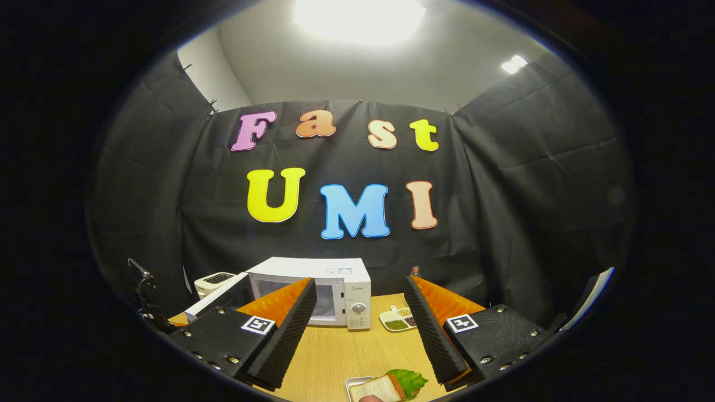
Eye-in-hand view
The estimated distance from the surface at (308, 190) to the oven seen at (335, 279) is 541 millimetres.
The distance from the surface at (333, 250) to the surface at (472, 240) is 805 millimetres.
The surface at (472, 240) has a depth from the camera of 894 millimetres.
The camera is separated from the oven seen at (335, 279) by 488 millimetres.
The z-distance from the camera to the surface at (413, 162) is 993 millimetres.
The surface at (497, 245) lies at roughly 743 millimetres from the camera.
The camera sees the surface at (292, 255) at a depth of 797 millimetres.
